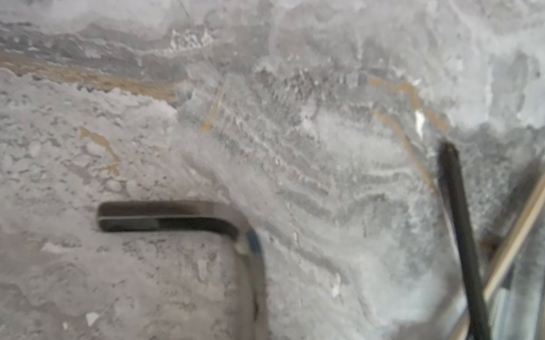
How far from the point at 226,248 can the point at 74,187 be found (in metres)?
0.047

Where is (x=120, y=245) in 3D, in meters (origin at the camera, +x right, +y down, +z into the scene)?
(-0.044, 0.021, 0.093)

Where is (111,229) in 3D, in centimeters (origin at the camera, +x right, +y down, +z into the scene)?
(-4.7, 1.6, 9.3)

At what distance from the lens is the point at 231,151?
99 mm

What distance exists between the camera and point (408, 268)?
0.338ft

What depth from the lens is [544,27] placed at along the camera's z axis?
114 mm

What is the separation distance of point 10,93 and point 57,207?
0.109 feet

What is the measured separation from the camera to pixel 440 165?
106 mm

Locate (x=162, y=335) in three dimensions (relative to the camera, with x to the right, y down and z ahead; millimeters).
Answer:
(-32, 45, 93)

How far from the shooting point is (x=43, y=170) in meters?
0.092

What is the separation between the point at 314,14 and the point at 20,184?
98mm

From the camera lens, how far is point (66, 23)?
0.096 meters

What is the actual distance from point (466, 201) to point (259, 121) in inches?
2.60

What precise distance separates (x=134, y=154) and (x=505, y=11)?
0.122m

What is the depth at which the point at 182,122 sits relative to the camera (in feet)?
0.322

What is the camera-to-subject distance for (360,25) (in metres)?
0.107

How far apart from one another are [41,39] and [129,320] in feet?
0.263

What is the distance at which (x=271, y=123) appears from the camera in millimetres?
101
